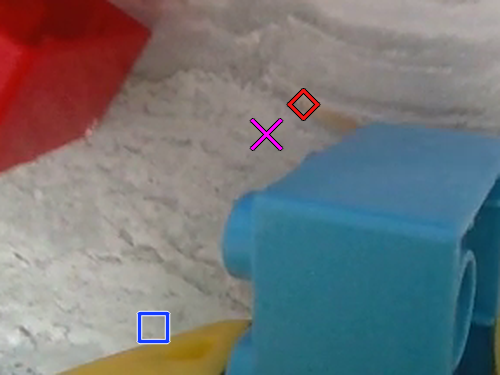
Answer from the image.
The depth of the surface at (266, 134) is 4.0 inches.
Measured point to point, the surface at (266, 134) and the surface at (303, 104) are 0.3 inches apart.
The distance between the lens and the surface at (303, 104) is 3.9 inches.
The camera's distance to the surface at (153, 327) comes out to 4.6 inches.
